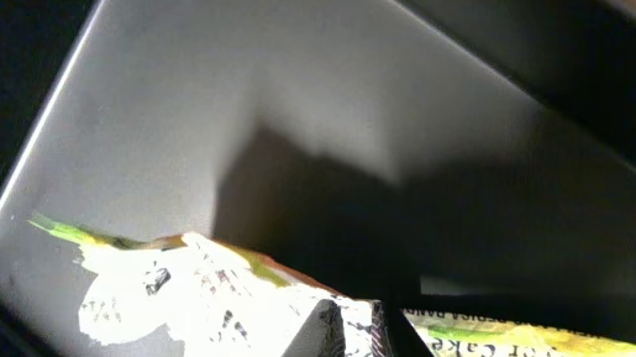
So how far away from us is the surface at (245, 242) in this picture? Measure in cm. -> 12.2
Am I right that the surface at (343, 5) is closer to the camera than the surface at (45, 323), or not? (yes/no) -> yes
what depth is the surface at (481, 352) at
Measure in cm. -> 9.9
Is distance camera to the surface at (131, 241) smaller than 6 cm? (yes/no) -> no
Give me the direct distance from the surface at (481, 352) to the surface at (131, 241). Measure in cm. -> 10.9
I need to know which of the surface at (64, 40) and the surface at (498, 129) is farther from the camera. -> surface at (64, 40)
